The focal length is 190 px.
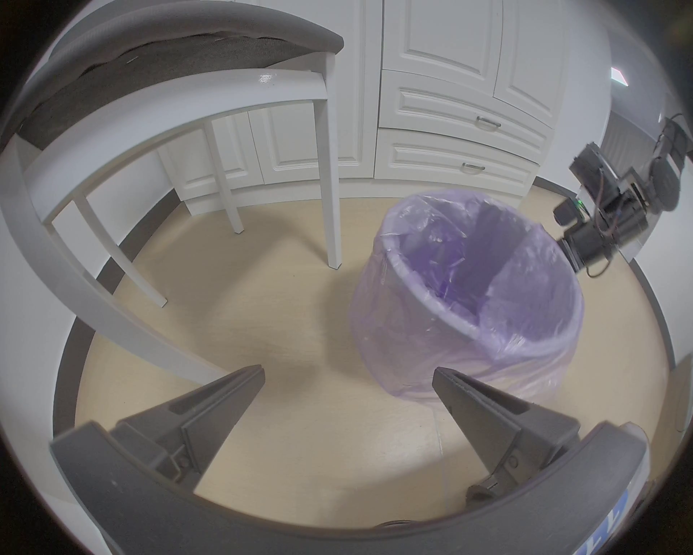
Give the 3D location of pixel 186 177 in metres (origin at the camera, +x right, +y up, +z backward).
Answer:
(-0.615, 0.389, -0.526)

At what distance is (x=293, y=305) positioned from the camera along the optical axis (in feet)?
1.30

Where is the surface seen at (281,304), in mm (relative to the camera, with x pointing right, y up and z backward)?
(-142, -57, -396)

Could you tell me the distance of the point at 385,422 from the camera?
25.3 cm

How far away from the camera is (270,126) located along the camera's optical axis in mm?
460

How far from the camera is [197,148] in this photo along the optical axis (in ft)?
1.50

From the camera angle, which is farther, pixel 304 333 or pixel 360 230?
pixel 360 230

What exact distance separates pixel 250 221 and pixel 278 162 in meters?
0.23

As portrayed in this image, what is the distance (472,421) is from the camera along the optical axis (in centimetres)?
5.4

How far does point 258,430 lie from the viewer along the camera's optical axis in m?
0.24

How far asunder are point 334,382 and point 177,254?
2.170 ft

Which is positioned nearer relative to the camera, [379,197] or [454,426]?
[454,426]

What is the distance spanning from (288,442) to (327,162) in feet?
1.48

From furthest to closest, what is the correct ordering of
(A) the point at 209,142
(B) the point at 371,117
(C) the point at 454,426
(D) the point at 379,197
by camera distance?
(D) the point at 379,197
(B) the point at 371,117
(A) the point at 209,142
(C) the point at 454,426

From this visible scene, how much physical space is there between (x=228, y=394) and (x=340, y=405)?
270 mm

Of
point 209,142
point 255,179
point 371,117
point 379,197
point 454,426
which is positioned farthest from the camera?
point 379,197

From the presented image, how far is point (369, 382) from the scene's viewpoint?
0.975ft

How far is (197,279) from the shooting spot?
443 mm

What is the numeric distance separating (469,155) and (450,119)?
16.6 cm

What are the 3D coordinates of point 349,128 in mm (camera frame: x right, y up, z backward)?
(11, 470, -490)

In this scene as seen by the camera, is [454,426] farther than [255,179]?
No

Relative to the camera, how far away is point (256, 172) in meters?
0.57

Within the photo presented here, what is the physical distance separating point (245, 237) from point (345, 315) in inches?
16.41
